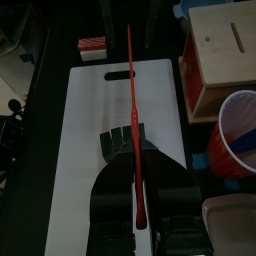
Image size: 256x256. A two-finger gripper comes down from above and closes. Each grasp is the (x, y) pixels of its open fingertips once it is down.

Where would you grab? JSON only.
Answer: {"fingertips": [[78, 53], [109, 49]]}

